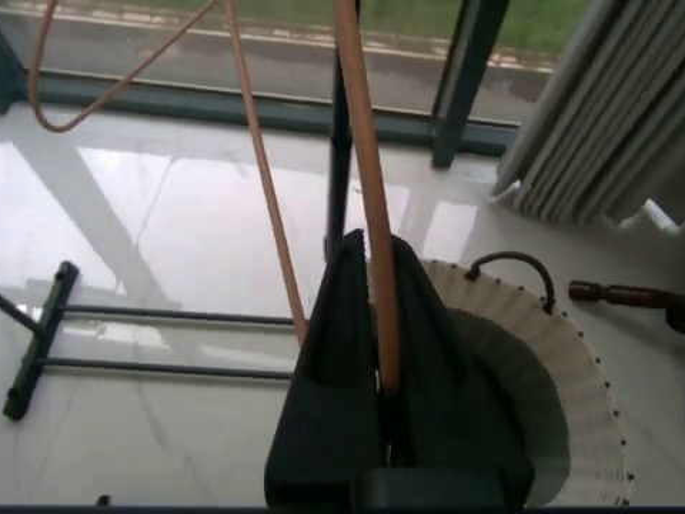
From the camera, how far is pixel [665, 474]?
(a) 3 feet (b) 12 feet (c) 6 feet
(a)
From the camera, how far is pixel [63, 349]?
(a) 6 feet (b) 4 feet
(b)
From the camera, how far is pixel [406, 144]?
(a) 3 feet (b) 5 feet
(b)
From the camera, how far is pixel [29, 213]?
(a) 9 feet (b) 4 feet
(b)
